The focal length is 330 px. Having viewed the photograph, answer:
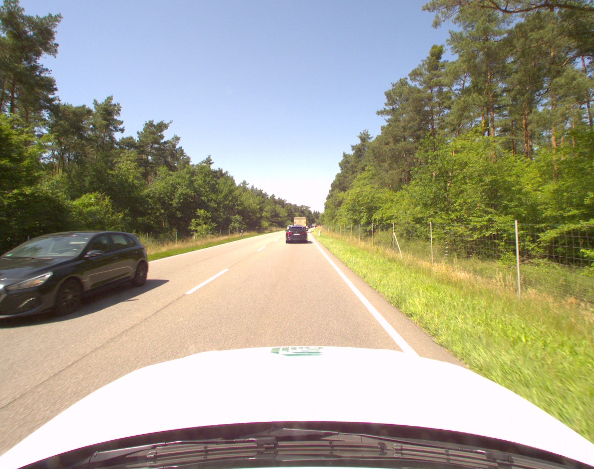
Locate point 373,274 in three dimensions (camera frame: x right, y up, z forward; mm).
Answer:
(2164, -1110, 9330)

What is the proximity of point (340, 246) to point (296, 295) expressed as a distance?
575 inches

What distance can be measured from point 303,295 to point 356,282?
6.33ft

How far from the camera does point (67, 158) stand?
3744 centimetres

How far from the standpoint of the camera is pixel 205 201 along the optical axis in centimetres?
4608

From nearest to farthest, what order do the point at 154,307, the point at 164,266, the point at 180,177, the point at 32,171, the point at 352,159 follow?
1. the point at 154,307
2. the point at 164,266
3. the point at 32,171
4. the point at 180,177
5. the point at 352,159

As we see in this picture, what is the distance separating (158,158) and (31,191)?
31376 millimetres

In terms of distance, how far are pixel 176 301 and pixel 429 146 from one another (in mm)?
18003

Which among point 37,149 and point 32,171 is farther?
point 37,149

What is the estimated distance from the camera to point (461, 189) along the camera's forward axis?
18.8 m

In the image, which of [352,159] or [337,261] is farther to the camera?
[352,159]

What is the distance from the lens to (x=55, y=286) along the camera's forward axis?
6413mm

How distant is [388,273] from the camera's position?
10.0 m

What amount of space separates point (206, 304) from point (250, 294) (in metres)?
1.19

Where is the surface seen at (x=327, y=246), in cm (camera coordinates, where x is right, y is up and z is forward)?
(203, -78, 2220)

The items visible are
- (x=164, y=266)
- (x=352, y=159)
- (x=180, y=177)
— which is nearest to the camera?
(x=164, y=266)

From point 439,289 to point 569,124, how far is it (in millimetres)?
8105

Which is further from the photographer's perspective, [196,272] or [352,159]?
[352,159]

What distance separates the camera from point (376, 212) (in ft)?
119

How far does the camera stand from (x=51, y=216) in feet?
60.6

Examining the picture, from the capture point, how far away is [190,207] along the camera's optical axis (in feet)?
141

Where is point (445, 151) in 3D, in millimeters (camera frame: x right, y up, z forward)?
(8402, 4659, 18426)

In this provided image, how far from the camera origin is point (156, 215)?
41.1m
